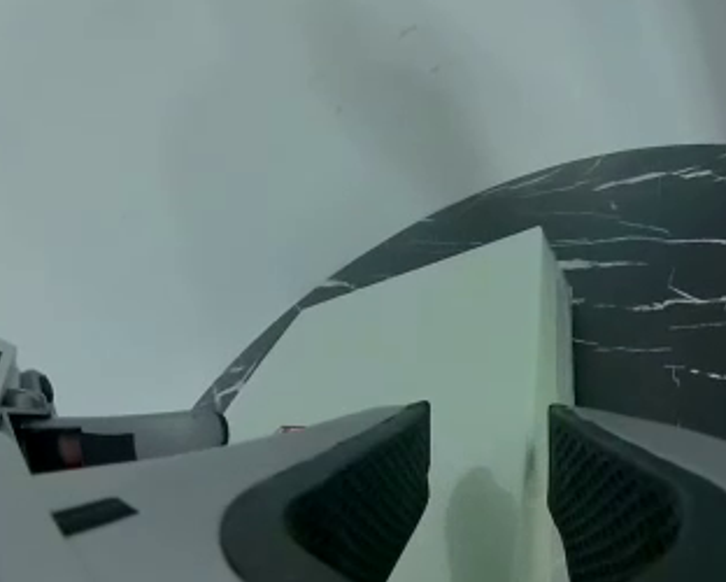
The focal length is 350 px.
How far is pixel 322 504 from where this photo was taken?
0.077 m

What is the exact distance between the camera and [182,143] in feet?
1.817

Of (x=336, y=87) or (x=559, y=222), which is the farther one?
(x=336, y=87)

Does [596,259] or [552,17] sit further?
[552,17]

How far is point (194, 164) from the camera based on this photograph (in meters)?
0.567

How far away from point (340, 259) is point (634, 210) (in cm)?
46.8

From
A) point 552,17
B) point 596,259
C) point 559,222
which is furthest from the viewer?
point 552,17

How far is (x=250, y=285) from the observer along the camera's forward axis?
0.642 m

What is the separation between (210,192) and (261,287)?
179 mm

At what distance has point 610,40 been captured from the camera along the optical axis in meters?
0.424

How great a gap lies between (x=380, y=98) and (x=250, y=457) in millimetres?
542

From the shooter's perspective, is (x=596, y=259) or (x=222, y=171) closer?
(x=596, y=259)

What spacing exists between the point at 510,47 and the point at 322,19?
30.7 centimetres

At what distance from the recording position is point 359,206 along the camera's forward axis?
58.1cm

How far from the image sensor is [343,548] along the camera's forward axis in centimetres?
8.2

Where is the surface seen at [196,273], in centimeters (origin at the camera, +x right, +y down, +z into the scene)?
(-29.3, -2.5, 63.9)

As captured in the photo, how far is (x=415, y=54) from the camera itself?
477mm

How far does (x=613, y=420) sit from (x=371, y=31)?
0.586 metres

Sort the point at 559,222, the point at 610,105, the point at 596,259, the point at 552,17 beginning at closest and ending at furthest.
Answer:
1. the point at 596,259
2. the point at 559,222
3. the point at 552,17
4. the point at 610,105

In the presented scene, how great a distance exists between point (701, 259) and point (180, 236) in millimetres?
702

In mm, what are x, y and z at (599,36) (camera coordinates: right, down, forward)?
(387, -458, 424)

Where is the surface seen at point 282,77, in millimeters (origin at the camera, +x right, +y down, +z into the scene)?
(-142, -318, 507)

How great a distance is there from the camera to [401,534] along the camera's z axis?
0.104m
